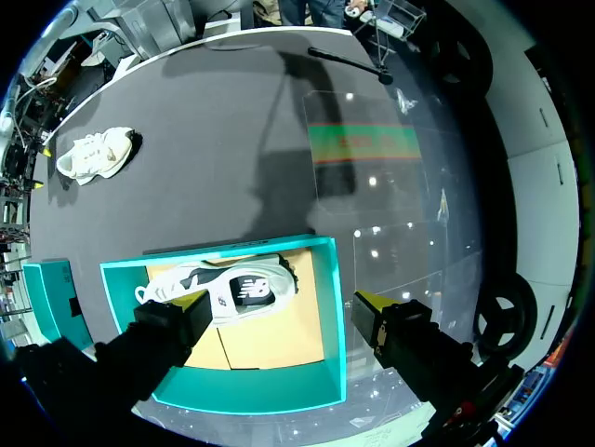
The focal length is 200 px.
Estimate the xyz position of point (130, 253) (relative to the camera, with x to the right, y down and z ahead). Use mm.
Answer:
(-369, 71, 338)

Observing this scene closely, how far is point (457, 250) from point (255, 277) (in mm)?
542

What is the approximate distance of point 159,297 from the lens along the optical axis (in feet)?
0.889

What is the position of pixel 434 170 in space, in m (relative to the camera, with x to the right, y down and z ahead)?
(0.378, -0.137, 0.404)

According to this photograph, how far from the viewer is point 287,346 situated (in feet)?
1.163

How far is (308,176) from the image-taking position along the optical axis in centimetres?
37.5

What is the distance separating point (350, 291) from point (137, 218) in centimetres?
49.3

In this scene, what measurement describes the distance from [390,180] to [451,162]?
261mm

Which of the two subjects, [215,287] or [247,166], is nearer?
[215,287]

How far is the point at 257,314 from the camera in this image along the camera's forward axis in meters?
0.261

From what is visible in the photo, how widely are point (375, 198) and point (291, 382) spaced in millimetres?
415

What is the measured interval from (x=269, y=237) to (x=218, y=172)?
162 mm

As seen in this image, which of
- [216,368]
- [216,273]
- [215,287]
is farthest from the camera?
[216,368]

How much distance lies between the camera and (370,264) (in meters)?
0.380

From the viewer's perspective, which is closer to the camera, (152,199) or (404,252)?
(152,199)

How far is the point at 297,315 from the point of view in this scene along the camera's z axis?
0.362 meters

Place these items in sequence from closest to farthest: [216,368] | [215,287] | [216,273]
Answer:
[215,287]
[216,273]
[216,368]

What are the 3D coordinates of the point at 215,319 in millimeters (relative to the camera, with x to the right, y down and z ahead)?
(-111, 142, 248)

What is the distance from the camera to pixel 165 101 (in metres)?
0.355

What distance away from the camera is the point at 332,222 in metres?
0.376

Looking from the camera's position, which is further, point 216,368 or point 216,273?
point 216,368

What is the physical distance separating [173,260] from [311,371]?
34.3 cm

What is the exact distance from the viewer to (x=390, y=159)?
39.3cm
